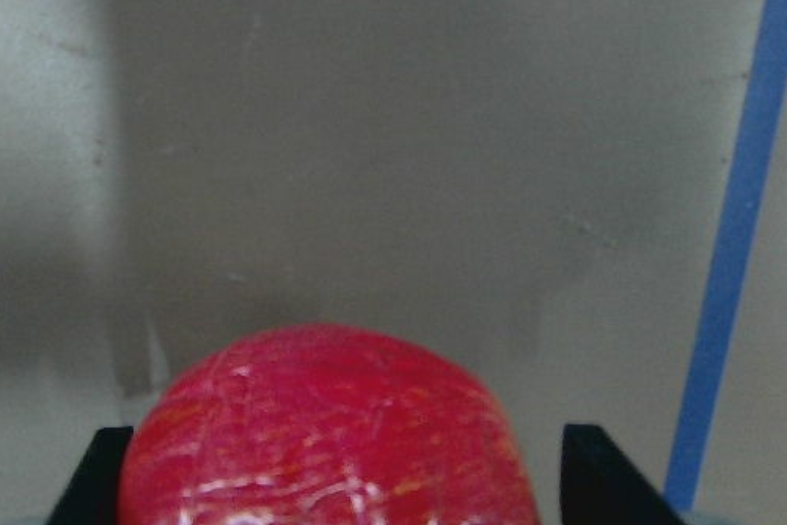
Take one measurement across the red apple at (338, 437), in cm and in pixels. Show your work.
Physical span ≈ 7.6 cm
Endpoints: (135, 437), (512, 437)
Apparent span = 512 − 135 = 377 px
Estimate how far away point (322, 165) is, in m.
0.153
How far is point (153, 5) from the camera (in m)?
0.138
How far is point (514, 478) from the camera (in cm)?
14.2
